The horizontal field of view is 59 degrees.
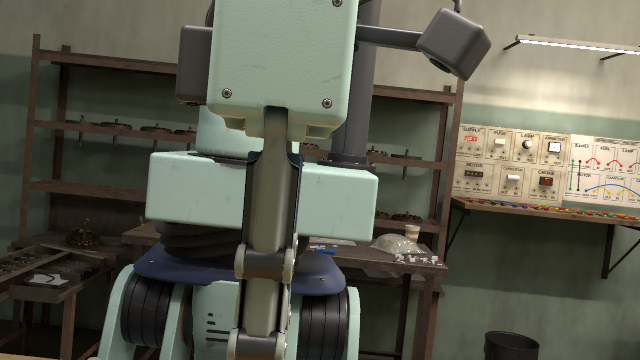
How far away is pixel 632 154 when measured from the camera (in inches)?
111.49

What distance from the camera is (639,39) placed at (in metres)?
2.805

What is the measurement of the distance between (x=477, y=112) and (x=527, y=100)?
25.4cm

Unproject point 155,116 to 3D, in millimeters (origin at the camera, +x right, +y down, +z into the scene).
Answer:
(-824, -318, 2852)

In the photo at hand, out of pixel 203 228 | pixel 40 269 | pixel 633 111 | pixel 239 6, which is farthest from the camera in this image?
pixel 633 111

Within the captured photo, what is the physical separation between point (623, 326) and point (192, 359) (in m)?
2.155

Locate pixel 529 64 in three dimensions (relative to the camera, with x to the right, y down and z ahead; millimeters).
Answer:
(1037, -572, 2818)

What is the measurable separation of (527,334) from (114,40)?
2.554m

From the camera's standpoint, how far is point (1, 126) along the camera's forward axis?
2.863 meters

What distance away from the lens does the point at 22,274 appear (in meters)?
2.073

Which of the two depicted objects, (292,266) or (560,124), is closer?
(292,266)

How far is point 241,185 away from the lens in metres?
0.666

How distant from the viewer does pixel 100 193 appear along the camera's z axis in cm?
257.4

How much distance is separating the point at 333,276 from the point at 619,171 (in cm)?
254.0

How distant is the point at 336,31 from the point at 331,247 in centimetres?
195.2

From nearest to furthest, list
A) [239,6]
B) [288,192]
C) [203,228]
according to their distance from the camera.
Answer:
[239,6]
[288,192]
[203,228]

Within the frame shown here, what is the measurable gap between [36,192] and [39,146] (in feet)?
0.766

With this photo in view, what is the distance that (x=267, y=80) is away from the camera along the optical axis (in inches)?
9.33

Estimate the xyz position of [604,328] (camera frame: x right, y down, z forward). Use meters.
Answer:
(1.447, 0.755, 2.895)

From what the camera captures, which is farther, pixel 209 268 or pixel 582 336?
pixel 582 336

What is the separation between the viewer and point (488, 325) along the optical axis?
2900 mm

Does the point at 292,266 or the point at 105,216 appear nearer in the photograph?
the point at 292,266

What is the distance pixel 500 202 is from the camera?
2.673m
